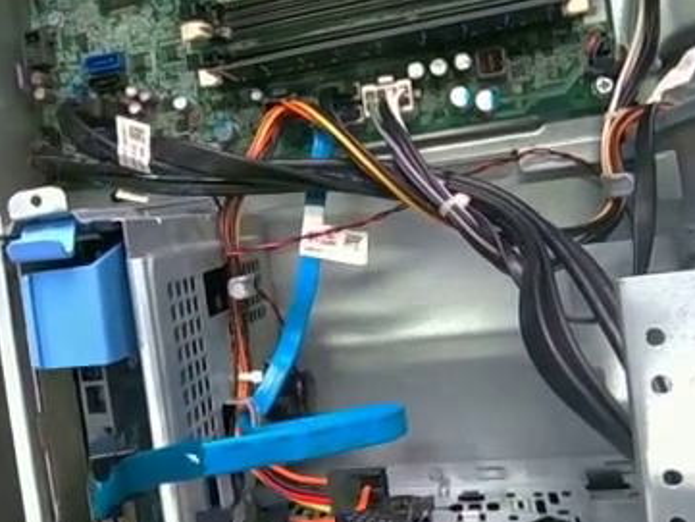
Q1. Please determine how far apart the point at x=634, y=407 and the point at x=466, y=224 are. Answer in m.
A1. ~0.10 m

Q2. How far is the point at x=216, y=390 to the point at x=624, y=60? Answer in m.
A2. ~0.19 m

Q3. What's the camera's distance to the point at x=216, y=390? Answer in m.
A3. ~0.25 m

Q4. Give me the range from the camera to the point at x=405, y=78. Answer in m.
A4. ~0.31 m

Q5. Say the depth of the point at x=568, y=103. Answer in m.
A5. ~0.31 m

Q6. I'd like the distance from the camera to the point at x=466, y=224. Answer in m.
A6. ~0.26 m

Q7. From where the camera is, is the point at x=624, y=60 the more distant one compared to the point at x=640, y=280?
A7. Yes

